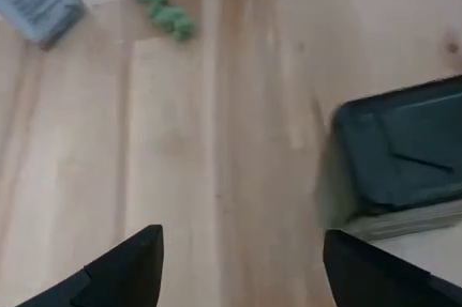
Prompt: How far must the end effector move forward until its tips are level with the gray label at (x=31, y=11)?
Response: 0.128 m

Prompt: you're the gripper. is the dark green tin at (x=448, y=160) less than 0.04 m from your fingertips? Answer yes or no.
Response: no

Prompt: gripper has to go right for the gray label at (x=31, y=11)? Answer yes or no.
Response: no

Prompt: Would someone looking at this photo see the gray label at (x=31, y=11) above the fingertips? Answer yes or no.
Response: yes

